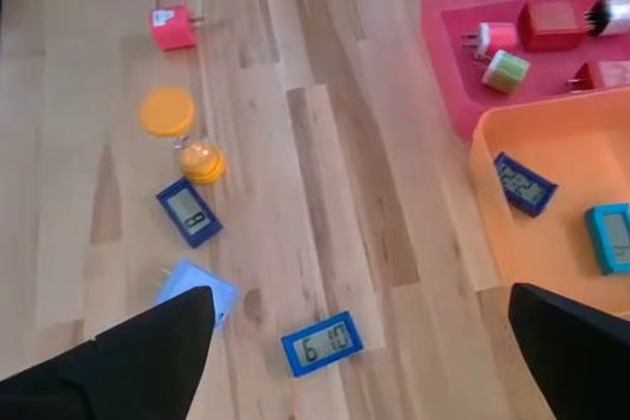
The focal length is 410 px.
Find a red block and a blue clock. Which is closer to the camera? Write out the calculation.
Red block: pixel (554, 31), depth ≈ 42.3 cm
Blue clock: pixel (321, 344), depth ≈ 34.8 cm
Comparison: 34.8 < 42.3
Answer: blue clock
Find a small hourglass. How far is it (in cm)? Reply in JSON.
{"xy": [168, 107], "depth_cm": 32.5}
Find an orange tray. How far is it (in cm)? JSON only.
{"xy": [616, 144], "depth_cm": 40.9}
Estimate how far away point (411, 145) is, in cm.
41.8
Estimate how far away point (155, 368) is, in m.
0.077
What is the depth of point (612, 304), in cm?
36.1
